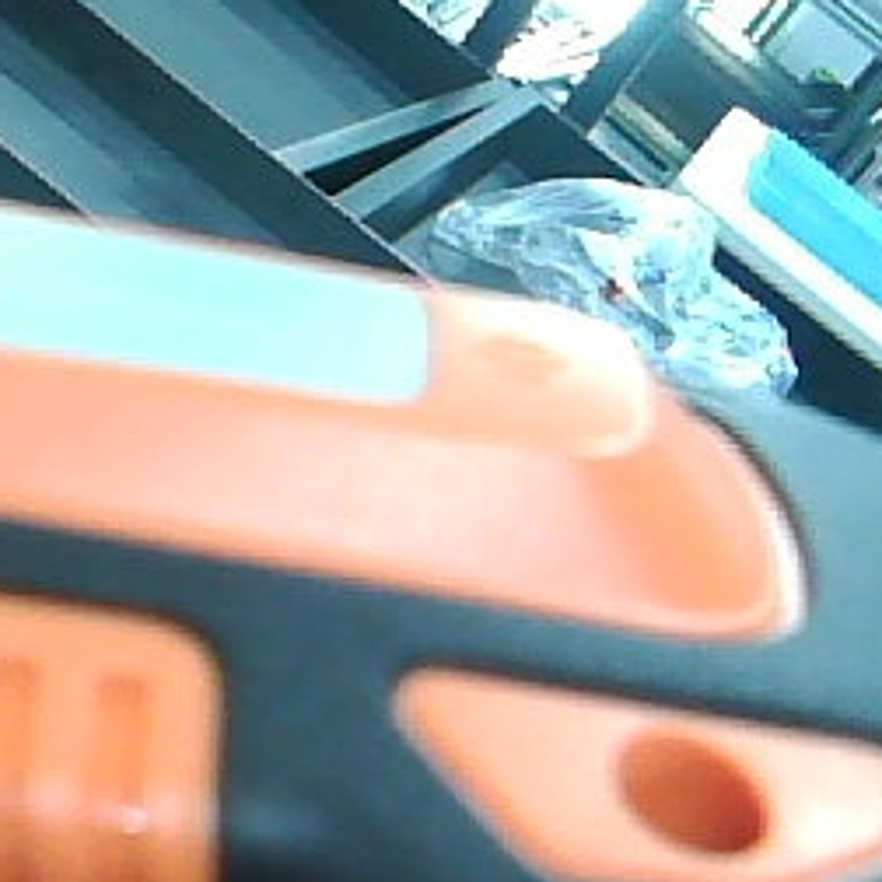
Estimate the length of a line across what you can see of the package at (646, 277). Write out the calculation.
Actual size ≈ 28.8 cm
Edge pixels: (488, 196), (790, 351)
Apparent size = √((790 − 488)² + (351 − 196)²) = 339 px
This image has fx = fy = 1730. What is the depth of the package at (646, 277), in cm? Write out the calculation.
Distance = focal length × actual size / apparent size = 1730 × 28.8 / 339 = 147.0 cm
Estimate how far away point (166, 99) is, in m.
0.976
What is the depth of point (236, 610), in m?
0.062
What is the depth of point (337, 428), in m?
0.073
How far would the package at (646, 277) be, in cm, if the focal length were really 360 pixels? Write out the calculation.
Distance = focal length × actual size / apparent size = 360 × 28.8 / 339 = 30.6 cm
